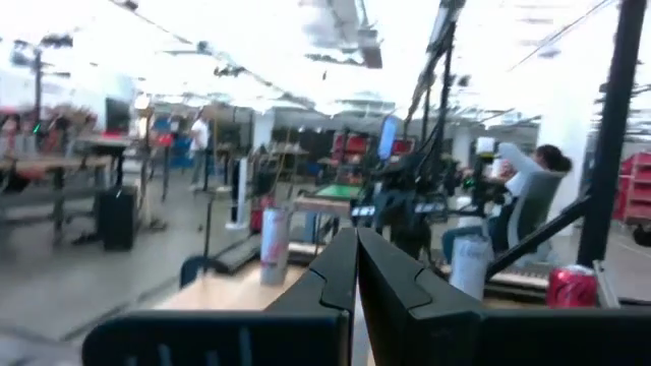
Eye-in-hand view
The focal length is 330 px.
I'm wondering how far pixel (305, 258) is from pixel (323, 61). [feet] Reply in plain English.
13.2 ft or so.
What is the depth value of pixel (399, 54) in feet? Reply in plain English.
14.0 ft from the camera.
What's the distance to pixel (323, 61) from the camera position in feet? Reply in plain English.
Approximately 14.4 ft.
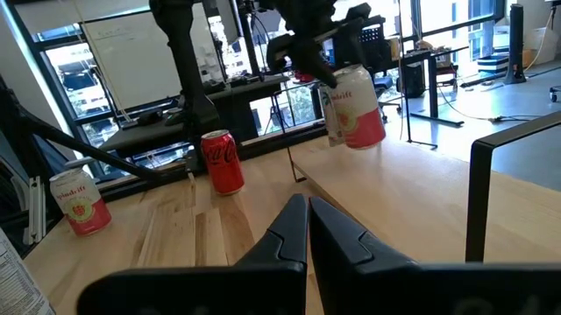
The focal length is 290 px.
I'm wondering how far pixel (468, 71) is from pixel (350, 126). [feet] Reply in plain English.
16.0 ft or so.
What is the depth value of pixel (249, 157) in feet? Reply in plain English.
2.5 ft from the camera.
What's the distance to pixel (57, 230) from the camera position in feet? Reply in plain English.
Approximately 2.0 ft.
